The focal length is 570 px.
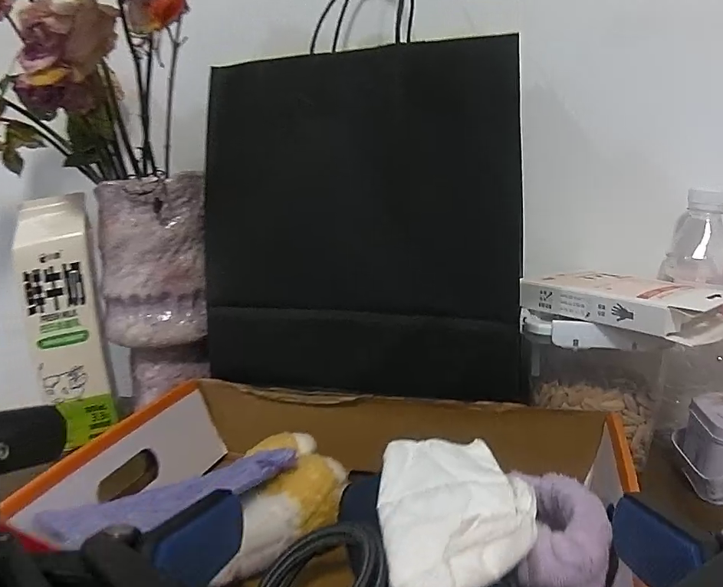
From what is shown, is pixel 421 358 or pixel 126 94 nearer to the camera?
pixel 421 358

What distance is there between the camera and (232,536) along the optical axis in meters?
0.117

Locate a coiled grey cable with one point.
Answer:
[337,564]

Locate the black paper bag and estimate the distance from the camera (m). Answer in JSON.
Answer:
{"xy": [364, 208], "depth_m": 0.410}

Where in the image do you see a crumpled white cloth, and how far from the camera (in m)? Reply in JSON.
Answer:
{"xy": [452, 514], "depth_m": 0.248}

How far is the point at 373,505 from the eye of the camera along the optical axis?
0.916ft

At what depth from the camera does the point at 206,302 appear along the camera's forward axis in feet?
1.535

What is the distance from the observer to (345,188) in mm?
413

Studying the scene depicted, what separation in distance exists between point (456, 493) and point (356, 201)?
0.227 meters

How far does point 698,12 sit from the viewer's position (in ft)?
1.304

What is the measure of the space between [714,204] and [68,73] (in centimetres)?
51.5

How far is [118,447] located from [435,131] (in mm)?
304

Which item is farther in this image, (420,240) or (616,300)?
(420,240)

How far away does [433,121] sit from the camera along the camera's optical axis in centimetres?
37.8

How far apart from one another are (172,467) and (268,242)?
0.185 meters

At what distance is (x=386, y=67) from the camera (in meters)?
0.387

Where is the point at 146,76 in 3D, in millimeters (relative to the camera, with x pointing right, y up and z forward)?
(-174, 175, 410)

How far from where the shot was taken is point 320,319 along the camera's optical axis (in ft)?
1.425

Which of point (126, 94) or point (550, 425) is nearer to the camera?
point (550, 425)

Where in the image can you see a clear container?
(598,384)

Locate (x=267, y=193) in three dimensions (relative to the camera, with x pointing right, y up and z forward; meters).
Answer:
(-0.073, 0.078, 0.435)
